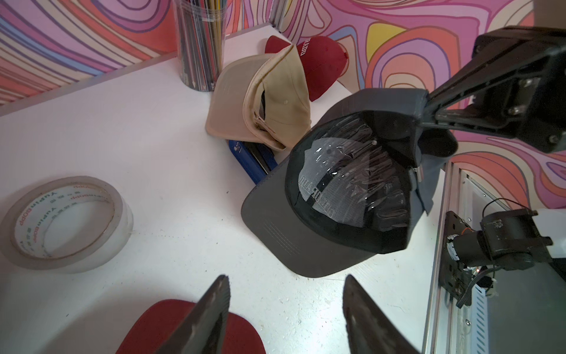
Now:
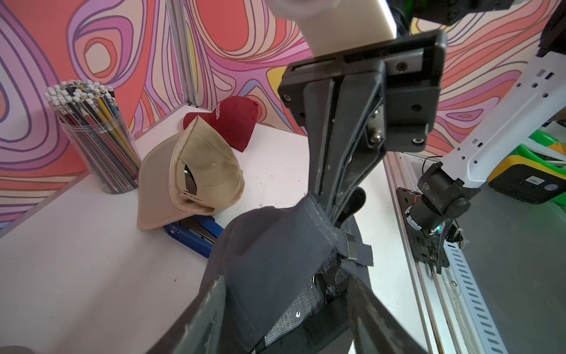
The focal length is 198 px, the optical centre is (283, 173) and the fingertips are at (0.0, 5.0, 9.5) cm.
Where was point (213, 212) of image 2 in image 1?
[282, 149]
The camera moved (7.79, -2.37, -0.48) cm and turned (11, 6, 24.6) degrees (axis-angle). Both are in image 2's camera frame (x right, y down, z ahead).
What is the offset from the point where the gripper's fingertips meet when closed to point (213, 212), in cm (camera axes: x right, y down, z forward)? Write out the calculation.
In image 1: (282, 149)
Lens distortion: small
Corrected for the turn = (282, 149) rotated by (-11, -6, -24.6) degrees = (260, 193)
Shift in x = 260 - 213 = 47 px
Pixels from centre = 260 - 283 = -23 px
Depth = (focal length × move right - pixels from centre × move ahead) / shift = (198 × 7.79 - (-23) × (-0.48)) / 47 = (1542.42 - 11.04) / 47 = 1531.38 / 47 = 32.6 cm
Right of the camera ≈ -11.5 cm
Down from the camera ≈ 5.9 cm
From the fingertips = (right, down, depth) - fingertips = (-11.5, 5.9, 32.6) - (0.0, 5.0, 9.5) = (-11.5, 0.9, 23.1) cm
Between the fingers? no
